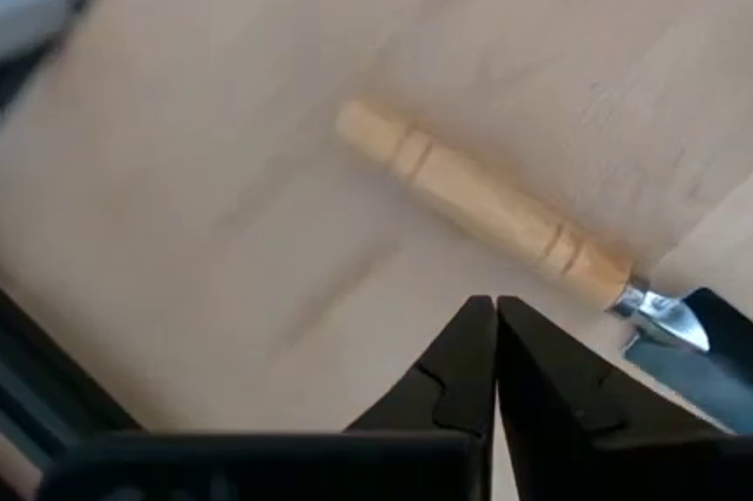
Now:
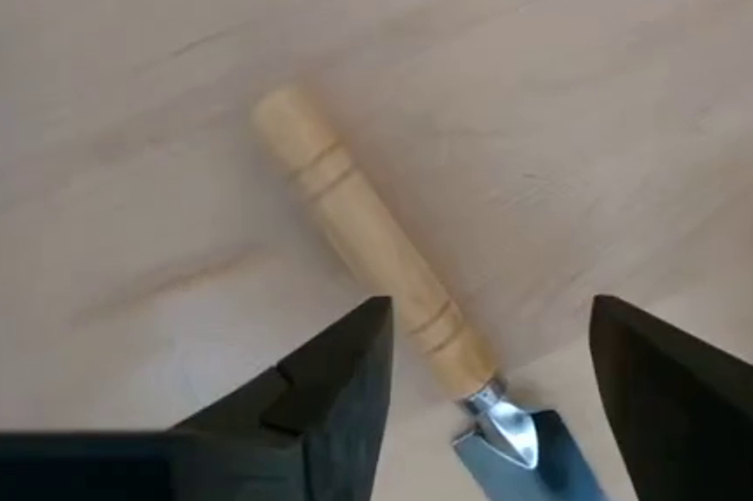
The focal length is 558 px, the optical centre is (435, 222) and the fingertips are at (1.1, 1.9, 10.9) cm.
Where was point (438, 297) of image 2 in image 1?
[550, 222]
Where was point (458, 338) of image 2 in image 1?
[583, 252]
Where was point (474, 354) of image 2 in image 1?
[604, 260]
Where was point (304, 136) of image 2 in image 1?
[383, 130]
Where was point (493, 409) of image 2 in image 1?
[644, 307]
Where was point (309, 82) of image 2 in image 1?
[372, 85]
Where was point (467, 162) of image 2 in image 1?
[532, 94]
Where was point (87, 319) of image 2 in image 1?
[284, 345]
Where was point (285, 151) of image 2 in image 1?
[372, 148]
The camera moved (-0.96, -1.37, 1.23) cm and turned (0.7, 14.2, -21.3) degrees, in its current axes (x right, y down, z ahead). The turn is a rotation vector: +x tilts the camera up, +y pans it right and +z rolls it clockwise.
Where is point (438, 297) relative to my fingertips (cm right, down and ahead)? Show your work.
Same point in image 1: (550, 222)
Lens distortion: small
Corrected for the turn = (550, 222) rotated by (-0.7, -14.2, 21.3) degrees = (404, 244)
Shift in y = 244 - 297 = -53 px
Pixels from centre = 244 - 222 = 22 px
Depth = (focal length * move down - pixels from centre * move ahead) / shift = (558 * (-1.37) - 22 * 1.23) / (-53) = (-764.46 - 27.06) / (-53) = -791.52 / (-53) = 14.9 cm
Right of the camera = (x - centre x) * depth / focal length = (438 - 435) * 14.9 / 558 = 0.1 cm
Down from the camera = (y - centre y) * depth / focal length = (297 - 222) * 14.9 / 558 = 2.0 cm
From the fingertips = (right, down, depth) - fingertips = (0.1, 2.0, 14.9) - (1.1, 1.9, 10.9) = (-1.0, 0.1, 4.0) cm
Between the fingers? no
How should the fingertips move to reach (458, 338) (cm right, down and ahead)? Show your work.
Same point in image 1: (583, 252)
Lens distortion: small
Corrected for the turn = (583, 252) rotated by (-0.7, -14.2, 21.3) degrees = (423, 283)
Shift in y = 283 - 338 = -55 px
Pixels from centre = 283 - 222 = 61 px
Depth = (focal length * move down - pixels from centre * move ahead) / shift = (558 * (-1.37) - 61 * 1.23) / (-55) = (-764.46 - 75.03) / (-55) = -839.49 / (-55) = 15.3 cm
Right of the camera = (x - centre x) * depth / focal length = (458 - 435) * 15.3 / 558 = 0.6 cm
Down from the camera = (y - centre y) * depth / focal length = (338 - 222) * 15.3 / 558 = 3.2 cm
From the fingertips = (right, down, depth) - fingertips = (0.6, 3.2, 15.3) - (1.1, 1.9, 10.9) = (-0.5, 1.3, 4.4) cm
Between the fingers? no
